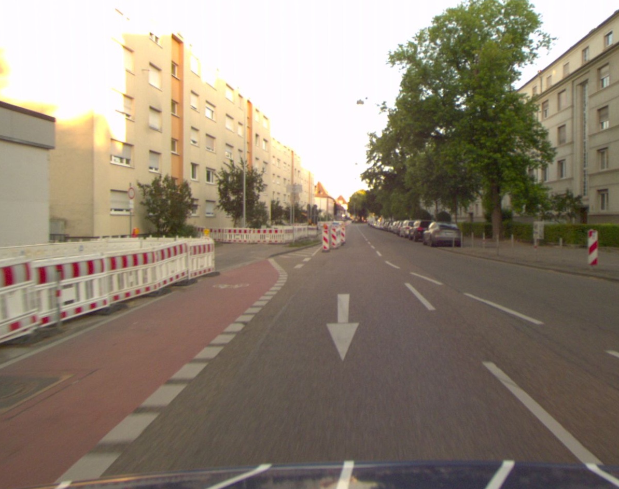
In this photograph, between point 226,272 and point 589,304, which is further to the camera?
point 226,272

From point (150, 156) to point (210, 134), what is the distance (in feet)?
33.6

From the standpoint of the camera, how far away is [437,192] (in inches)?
1667

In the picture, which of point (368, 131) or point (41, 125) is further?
point (368, 131)

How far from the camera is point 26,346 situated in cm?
675

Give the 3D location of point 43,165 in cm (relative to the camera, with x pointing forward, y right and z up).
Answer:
(1374, -732, 223)

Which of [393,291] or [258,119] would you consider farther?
[258,119]

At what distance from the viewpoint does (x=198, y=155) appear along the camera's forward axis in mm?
37745

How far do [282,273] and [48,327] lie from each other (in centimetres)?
925

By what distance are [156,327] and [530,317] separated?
247 inches

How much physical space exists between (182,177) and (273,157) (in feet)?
127

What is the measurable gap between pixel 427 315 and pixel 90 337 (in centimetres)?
544

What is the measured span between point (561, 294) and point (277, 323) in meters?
6.35

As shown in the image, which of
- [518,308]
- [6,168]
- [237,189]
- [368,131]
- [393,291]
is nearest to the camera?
[518,308]

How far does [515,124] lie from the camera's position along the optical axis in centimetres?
2816

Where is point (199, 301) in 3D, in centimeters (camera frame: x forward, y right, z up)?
(1076, -238, -125)

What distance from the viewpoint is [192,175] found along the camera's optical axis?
121 feet

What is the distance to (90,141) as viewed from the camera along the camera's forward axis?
80.9 feet

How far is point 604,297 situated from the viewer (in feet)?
31.2

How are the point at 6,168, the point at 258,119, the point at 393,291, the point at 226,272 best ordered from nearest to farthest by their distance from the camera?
1. the point at 393,291
2. the point at 6,168
3. the point at 226,272
4. the point at 258,119

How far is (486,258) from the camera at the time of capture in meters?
19.2

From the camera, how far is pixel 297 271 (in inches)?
651

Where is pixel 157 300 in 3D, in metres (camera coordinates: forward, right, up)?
(10.82, -3.30, -1.22)
